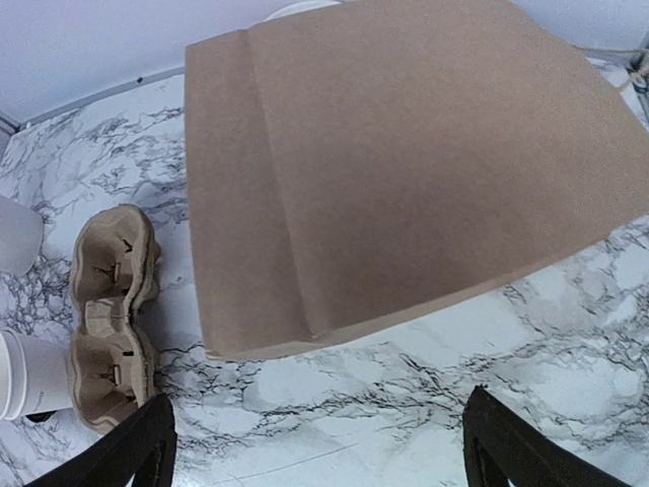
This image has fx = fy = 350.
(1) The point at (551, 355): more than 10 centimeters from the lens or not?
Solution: Yes.
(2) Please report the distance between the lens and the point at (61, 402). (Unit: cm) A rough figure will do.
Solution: 25 centimeters, roughly.
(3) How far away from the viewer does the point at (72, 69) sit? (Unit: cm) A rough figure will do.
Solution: Roughly 44 centimeters.
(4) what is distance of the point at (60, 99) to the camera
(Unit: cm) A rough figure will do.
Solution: Approximately 52 centimeters.
